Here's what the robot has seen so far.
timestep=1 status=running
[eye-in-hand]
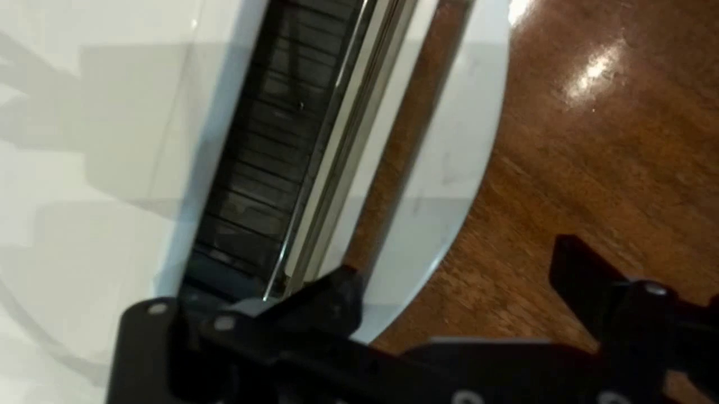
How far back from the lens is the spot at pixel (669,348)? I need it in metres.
roughly 0.087 m
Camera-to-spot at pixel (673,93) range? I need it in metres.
roughly 0.276 m
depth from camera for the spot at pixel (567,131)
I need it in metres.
roughly 0.291 m
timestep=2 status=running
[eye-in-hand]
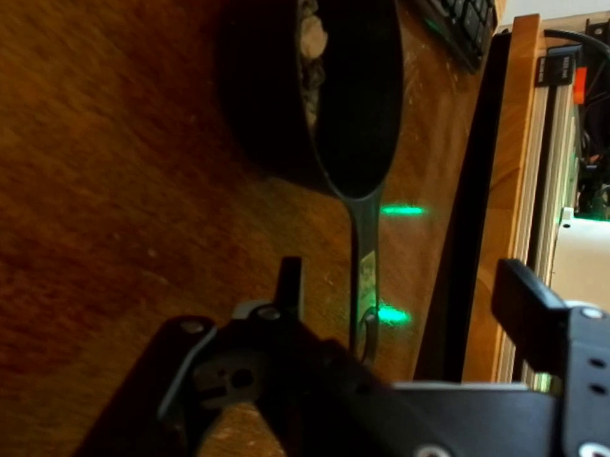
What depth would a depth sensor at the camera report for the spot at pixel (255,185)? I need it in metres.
roughly 0.181 m
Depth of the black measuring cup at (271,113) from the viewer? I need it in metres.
roughly 0.146 m
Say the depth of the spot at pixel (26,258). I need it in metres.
roughly 0.112 m
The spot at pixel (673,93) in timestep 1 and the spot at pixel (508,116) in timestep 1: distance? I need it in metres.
roughly 0.106 m
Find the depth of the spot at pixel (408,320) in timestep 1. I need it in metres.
roughly 0.331 m
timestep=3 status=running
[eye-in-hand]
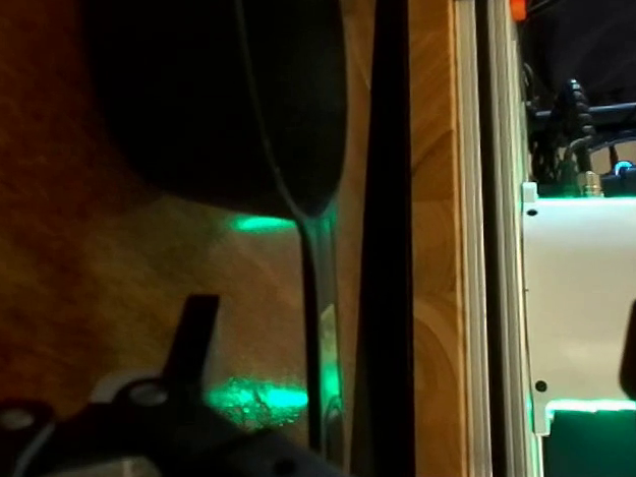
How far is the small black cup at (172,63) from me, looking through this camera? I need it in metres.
roughly 0.147 m
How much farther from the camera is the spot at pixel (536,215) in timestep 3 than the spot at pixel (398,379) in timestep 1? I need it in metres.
0.452 m
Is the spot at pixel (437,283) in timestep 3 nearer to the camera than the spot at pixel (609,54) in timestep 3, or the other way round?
the spot at pixel (437,283) in timestep 3
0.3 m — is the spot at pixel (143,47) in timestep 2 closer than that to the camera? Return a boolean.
true
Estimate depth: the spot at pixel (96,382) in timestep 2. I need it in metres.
roughly 0.131 m
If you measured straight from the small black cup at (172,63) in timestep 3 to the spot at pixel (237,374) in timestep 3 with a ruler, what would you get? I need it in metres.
roughly 0.109 m
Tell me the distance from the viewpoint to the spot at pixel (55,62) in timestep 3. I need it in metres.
roughly 0.146 m
